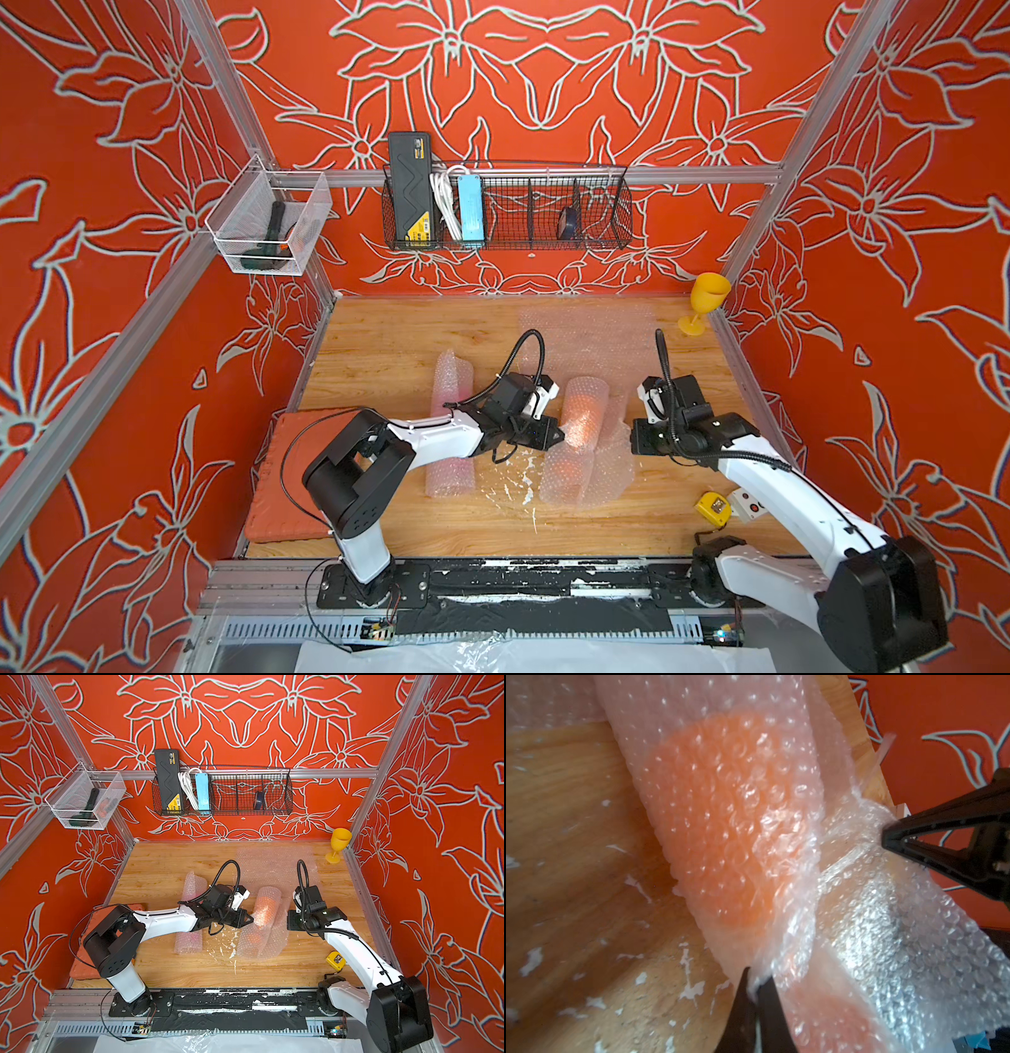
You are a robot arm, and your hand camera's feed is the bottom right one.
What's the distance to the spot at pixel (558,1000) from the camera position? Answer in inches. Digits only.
4.0
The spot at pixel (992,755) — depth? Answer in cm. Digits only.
39.2
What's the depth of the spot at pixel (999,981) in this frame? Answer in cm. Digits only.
15.4
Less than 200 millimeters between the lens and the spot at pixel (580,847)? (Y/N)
Y
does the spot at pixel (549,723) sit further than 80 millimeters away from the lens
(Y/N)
Y
